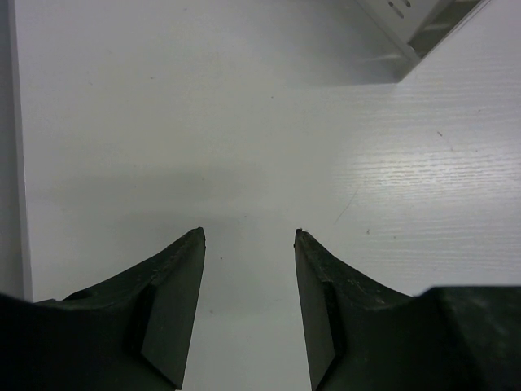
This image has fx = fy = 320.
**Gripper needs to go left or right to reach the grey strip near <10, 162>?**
left

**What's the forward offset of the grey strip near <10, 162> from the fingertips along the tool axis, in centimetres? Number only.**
13.0

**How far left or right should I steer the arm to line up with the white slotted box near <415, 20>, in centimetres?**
9.7 right

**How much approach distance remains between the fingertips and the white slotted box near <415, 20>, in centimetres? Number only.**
11.6

